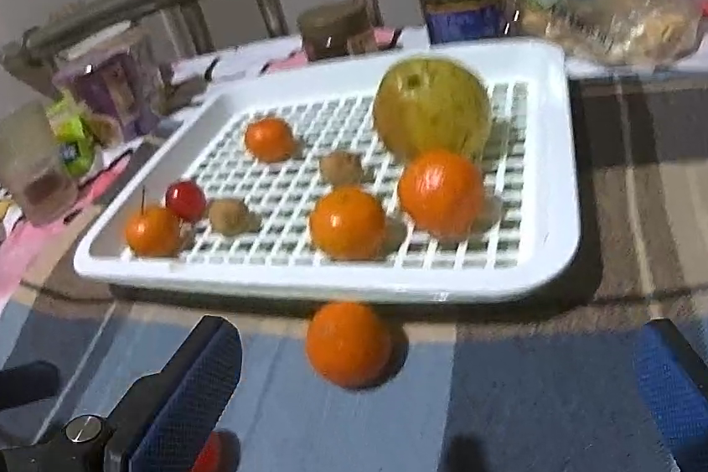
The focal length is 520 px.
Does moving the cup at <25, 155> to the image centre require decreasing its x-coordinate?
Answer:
No
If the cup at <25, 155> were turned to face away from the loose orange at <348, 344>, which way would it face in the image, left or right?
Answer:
Left
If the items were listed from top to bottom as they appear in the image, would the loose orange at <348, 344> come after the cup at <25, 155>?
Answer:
Yes
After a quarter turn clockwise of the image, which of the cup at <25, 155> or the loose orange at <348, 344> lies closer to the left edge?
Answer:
The loose orange
